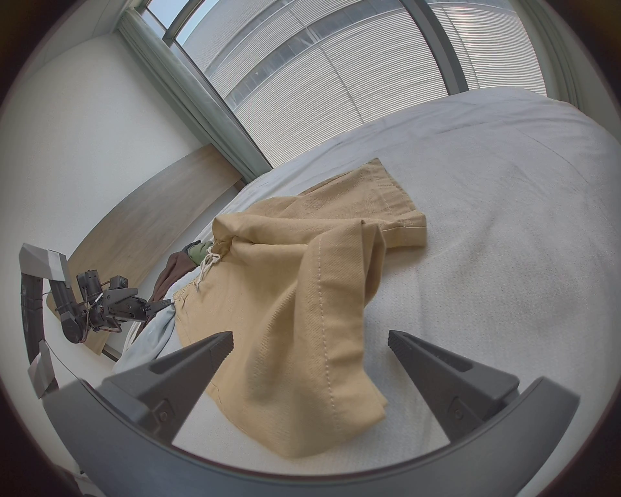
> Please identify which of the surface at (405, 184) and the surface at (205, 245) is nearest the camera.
The surface at (405, 184)
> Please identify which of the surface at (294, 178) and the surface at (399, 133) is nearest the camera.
The surface at (399, 133)
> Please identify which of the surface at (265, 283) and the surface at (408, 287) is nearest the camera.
The surface at (408, 287)
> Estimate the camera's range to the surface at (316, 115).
~90.8 cm
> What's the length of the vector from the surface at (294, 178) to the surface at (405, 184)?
~40.6 cm
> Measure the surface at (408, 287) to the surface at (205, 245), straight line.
~53.5 cm
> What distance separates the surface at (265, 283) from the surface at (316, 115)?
~116.5 cm
